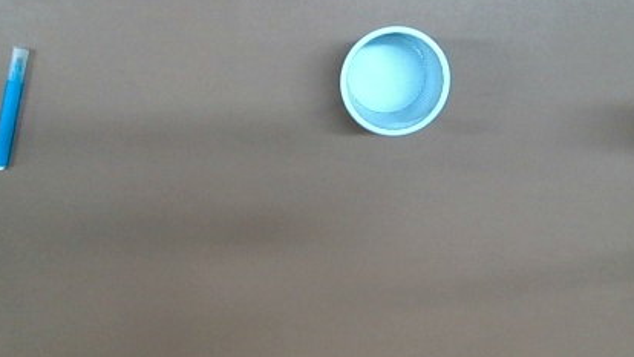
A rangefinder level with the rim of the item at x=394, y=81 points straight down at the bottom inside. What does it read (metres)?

0.09

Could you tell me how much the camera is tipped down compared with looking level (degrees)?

76

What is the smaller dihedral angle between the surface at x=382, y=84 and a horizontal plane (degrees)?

1

